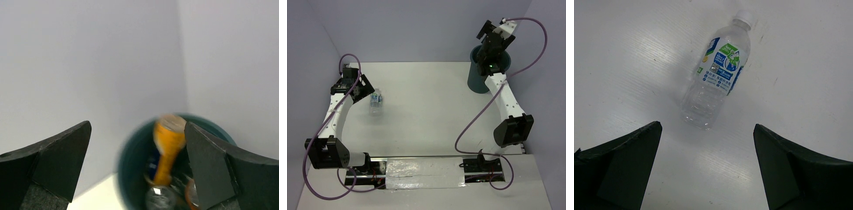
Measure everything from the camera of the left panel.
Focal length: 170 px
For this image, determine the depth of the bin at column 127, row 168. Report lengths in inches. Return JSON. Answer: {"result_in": 13.2}
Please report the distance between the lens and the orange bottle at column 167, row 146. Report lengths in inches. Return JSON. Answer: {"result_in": 13.0}
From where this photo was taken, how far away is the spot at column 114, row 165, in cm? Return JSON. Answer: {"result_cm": 57.4}
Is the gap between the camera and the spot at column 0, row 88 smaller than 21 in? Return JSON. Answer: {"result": true}
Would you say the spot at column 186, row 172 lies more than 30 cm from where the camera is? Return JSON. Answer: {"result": true}
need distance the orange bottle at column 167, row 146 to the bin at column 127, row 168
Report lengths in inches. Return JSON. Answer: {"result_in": 3.6}
